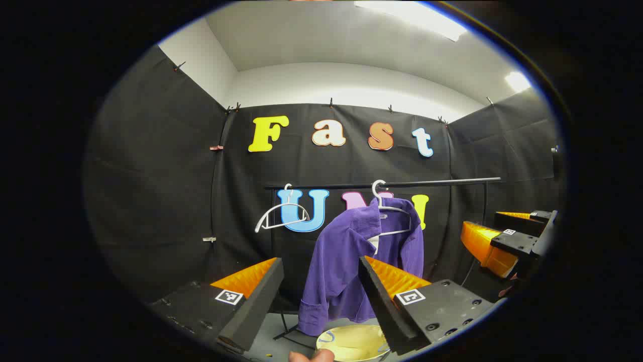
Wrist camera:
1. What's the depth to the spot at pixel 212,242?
The distance from the camera to the spot at pixel 212,242 is 87.8 centimeters.
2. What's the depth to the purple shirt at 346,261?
The distance from the camera to the purple shirt at 346,261 is 42.2 centimeters.
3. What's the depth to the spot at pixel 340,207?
The distance from the camera to the spot at pixel 340,207 is 101.0 centimeters.
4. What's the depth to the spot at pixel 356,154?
The distance from the camera to the spot at pixel 356,154 is 105.9 centimeters.
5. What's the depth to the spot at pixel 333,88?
The distance from the camera to the spot at pixel 333,88 is 149.4 centimeters.
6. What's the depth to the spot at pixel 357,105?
The distance from the camera to the spot at pixel 357,105 is 113.8 centimeters.
